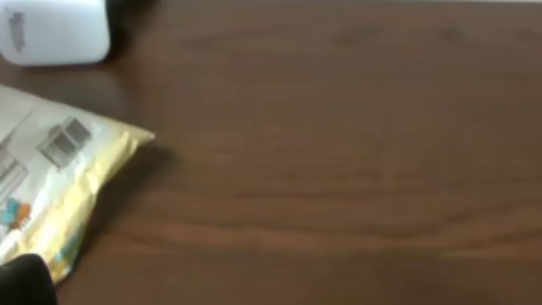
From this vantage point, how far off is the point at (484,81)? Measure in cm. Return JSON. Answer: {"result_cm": 44.0}
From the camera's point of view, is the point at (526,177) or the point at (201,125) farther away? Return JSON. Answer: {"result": "point at (201,125)"}
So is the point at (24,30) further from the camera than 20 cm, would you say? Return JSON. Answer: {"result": true}
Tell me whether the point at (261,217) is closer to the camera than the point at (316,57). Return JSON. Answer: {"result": true}
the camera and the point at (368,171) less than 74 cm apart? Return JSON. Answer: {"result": true}
